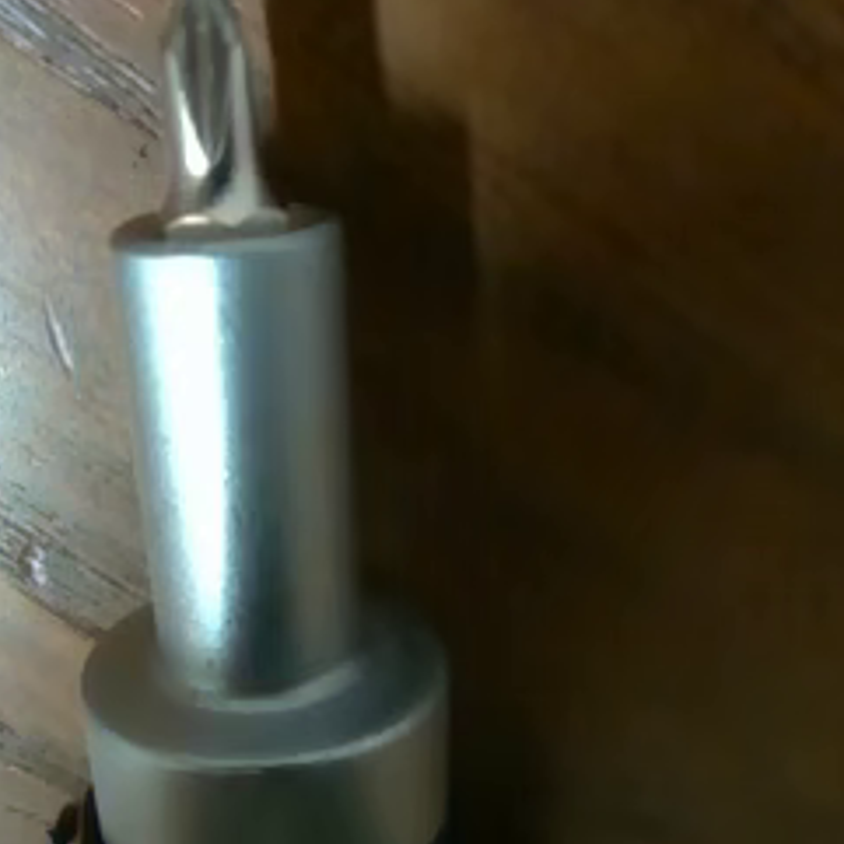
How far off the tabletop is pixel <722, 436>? about 0.0 cm
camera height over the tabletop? about 6.7 cm
